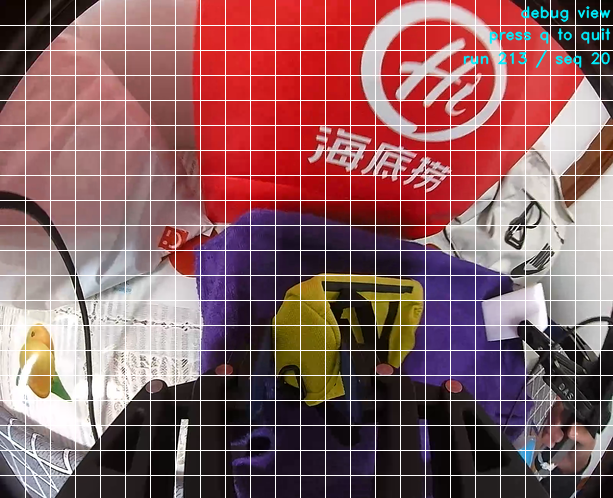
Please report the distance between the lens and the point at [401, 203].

16.3 centimetres.

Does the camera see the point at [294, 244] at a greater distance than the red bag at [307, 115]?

Yes.

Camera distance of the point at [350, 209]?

16.8 centimetres.

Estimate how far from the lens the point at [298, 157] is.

12.5 centimetres.

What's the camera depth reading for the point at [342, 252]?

16.7 centimetres.

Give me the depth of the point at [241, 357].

8.2 centimetres.

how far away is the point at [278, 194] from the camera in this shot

15.3 centimetres.

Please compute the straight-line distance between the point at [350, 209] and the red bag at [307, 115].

8.4 centimetres.

